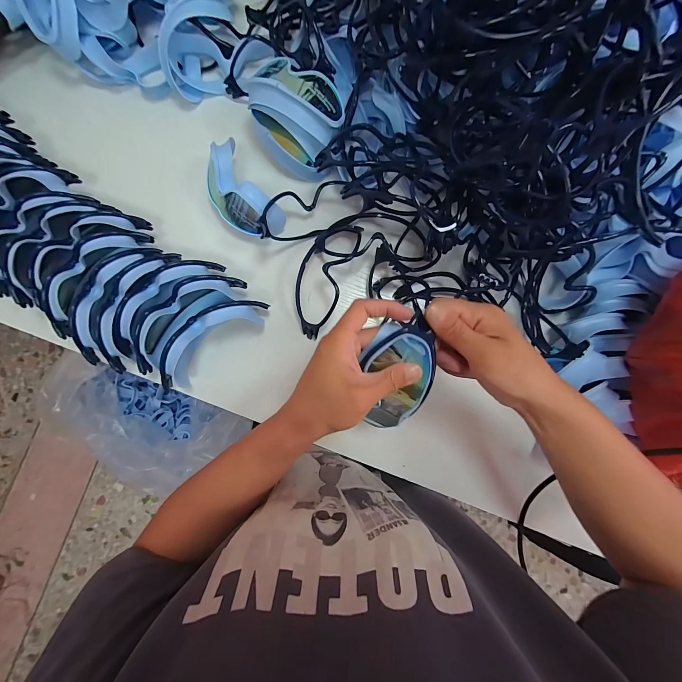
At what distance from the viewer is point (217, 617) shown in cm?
17.4

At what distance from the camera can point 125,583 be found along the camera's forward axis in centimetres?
22.9

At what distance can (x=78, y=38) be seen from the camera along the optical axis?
0.37 meters

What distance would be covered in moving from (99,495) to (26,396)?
48.0 centimetres

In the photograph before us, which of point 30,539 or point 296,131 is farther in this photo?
point 30,539

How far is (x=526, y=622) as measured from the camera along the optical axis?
0.594 feet

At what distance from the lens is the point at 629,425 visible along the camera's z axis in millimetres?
328

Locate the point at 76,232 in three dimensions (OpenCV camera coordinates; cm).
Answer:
(-29.9, -12.3, 34.0)

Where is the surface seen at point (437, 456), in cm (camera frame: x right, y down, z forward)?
(12.3, 14.7, 38.3)

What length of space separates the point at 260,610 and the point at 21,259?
1.346ft

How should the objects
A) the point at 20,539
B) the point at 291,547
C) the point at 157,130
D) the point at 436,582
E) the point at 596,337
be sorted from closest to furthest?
the point at 436,582 → the point at 291,547 → the point at 596,337 → the point at 157,130 → the point at 20,539

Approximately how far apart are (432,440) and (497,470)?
90 mm

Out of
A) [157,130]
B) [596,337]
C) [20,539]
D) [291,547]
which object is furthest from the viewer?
[20,539]

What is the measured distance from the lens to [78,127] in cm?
40.6

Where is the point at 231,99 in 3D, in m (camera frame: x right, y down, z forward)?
(-0.151, -0.334, 0.415)

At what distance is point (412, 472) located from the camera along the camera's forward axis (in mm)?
377

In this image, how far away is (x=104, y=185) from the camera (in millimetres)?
393

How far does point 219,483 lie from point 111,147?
0.46m

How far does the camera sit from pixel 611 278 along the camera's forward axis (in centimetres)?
36.4

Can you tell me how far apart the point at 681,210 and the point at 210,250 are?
1.841 ft

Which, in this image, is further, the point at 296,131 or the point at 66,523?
the point at 66,523

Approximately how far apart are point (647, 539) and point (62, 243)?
0.62m
